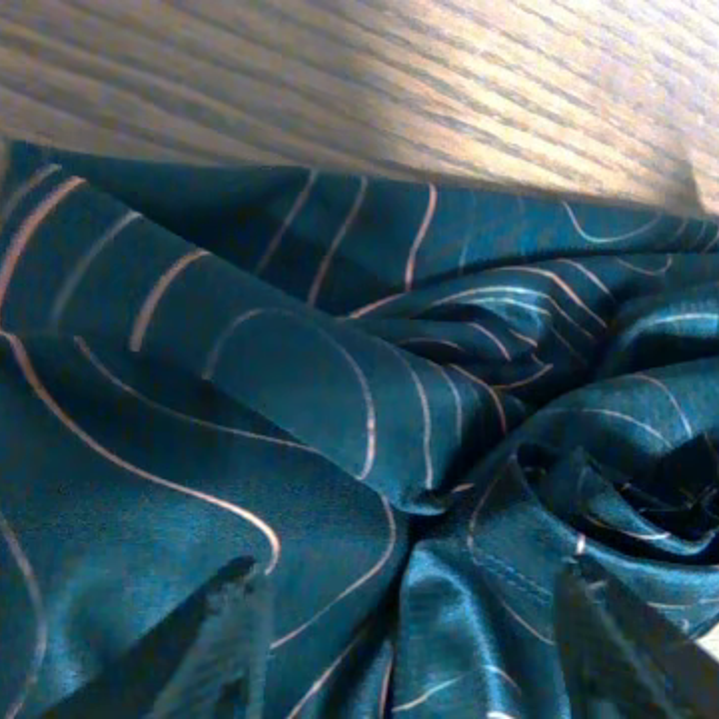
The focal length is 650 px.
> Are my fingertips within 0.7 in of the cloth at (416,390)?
no
